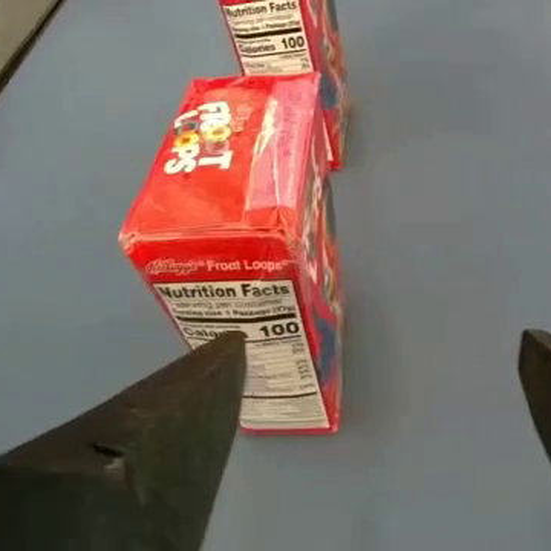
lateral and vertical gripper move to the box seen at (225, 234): left: 38 mm, up: 23 mm
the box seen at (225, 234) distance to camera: 118 mm
